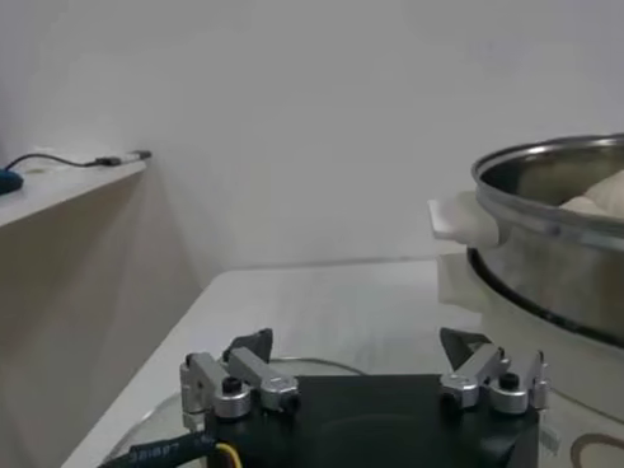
Prompt: Please tell me the depth of the spot at pixel (55, 357) as seen from the camera.
Response: 893 millimetres

Prompt: am i right that the spot at pixel (153, 302) is further from camera than the spot at pixel (43, 54)
(Y/N)
Response: Y

Prompt: Does the spot at pixel (162, 319) lie farther from the camera than the spot at pixel (262, 122)? (Y/N)
Response: Y

